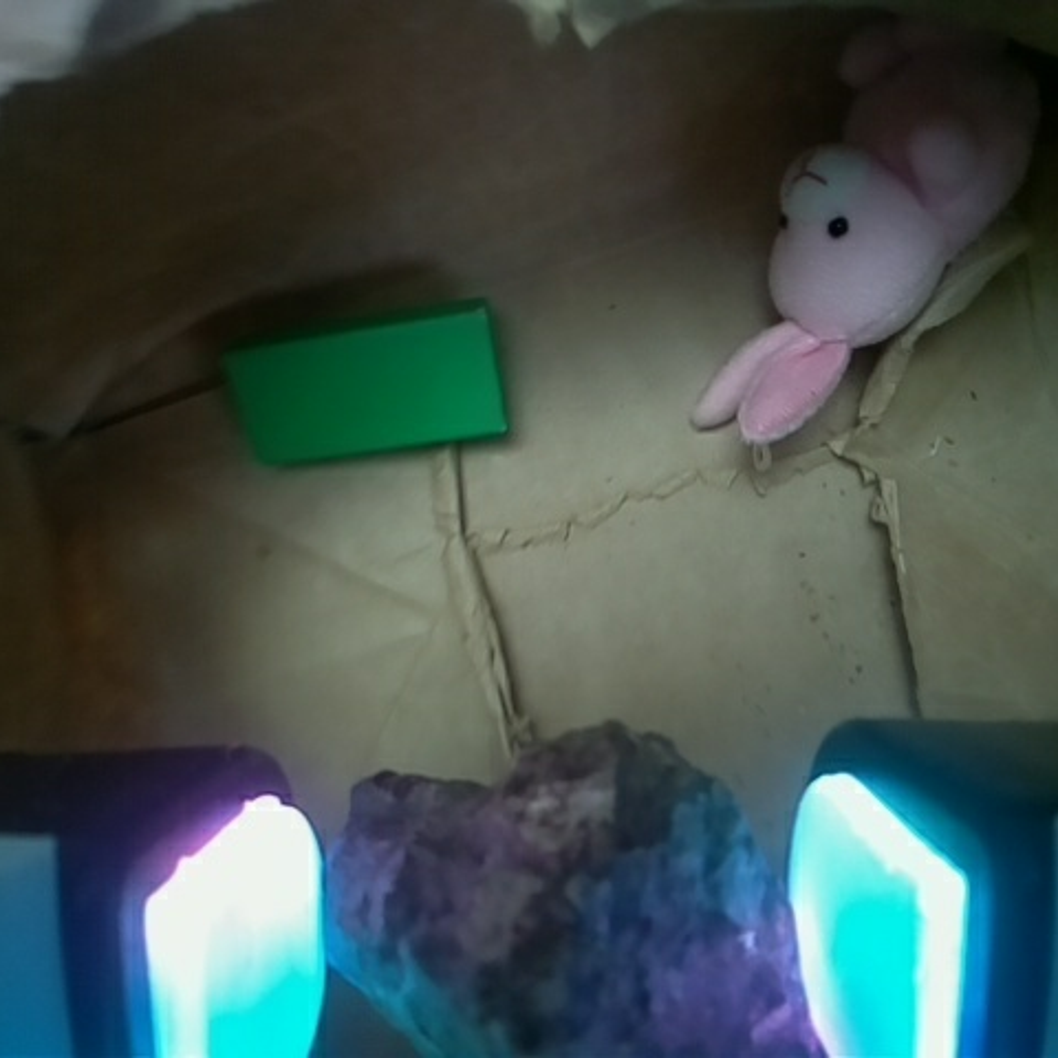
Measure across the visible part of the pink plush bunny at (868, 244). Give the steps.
True span ≈ 3.8 cm
Edge pixels: (781, 202), (938, 277)
Span in pixels = √((938 - 781)² + (277 - 202)²) = 174 px
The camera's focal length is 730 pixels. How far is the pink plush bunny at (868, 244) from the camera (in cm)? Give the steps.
Depth = focal length × true span / span in pixels = 730 × 3.8 / 174 = 15.9 cm
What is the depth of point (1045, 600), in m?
0.186
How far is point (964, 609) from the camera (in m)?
0.189
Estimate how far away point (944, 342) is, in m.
0.192
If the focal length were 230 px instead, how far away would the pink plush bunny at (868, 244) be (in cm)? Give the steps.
Depth = focal length × true span / span in pixels = 230 × 3.8 / 174 = 5.0 cm
